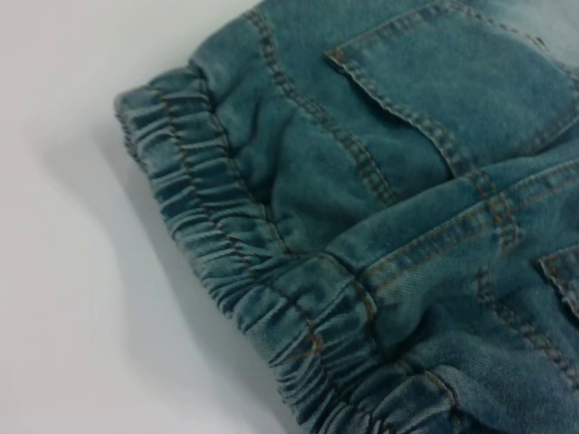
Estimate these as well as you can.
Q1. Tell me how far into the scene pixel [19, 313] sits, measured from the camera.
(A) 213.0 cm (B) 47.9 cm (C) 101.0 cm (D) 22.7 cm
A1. (D) 22.7 cm

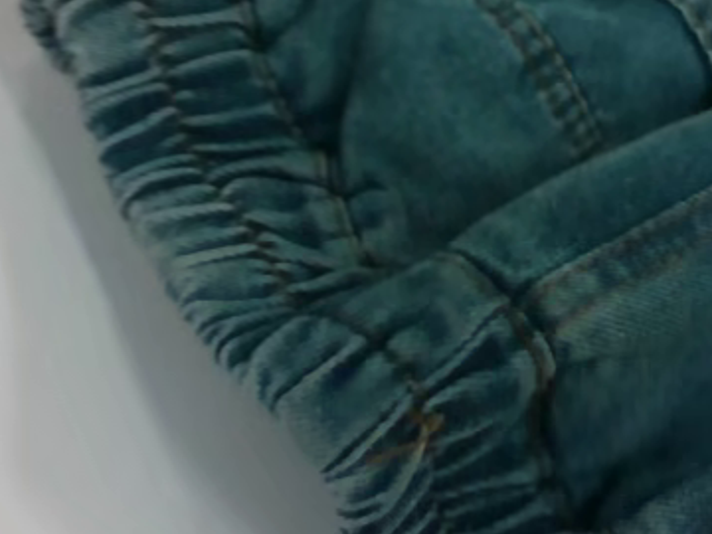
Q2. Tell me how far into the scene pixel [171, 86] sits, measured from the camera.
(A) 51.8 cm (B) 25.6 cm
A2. (B) 25.6 cm

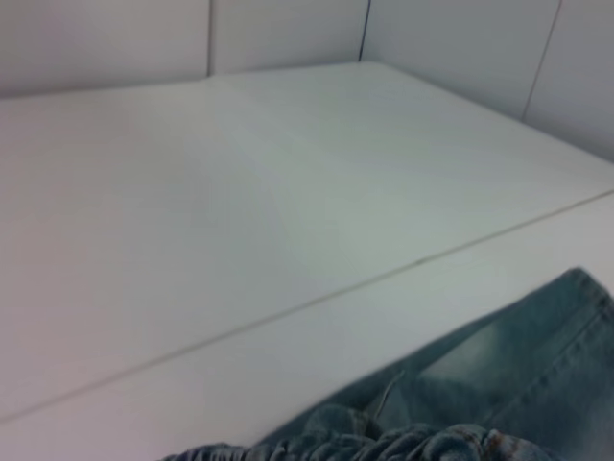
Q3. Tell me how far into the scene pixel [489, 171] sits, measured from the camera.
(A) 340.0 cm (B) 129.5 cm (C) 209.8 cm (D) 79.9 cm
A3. (D) 79.9 cm

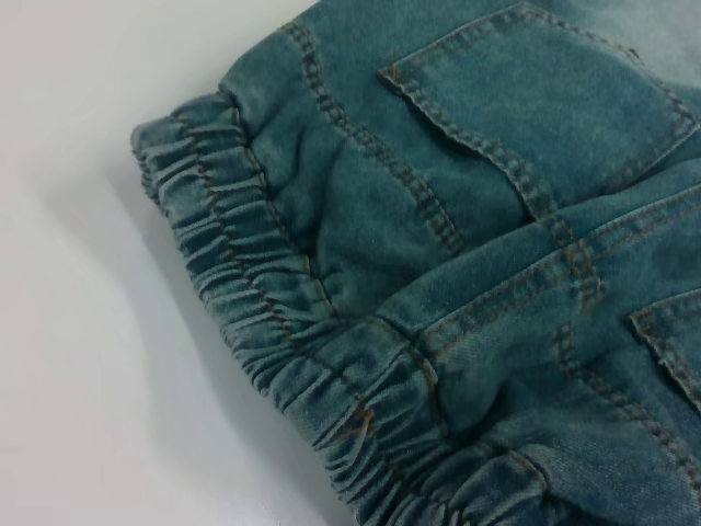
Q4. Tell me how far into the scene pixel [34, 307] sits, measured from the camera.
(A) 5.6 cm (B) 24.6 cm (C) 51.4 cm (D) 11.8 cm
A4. (B) 24.6 cm

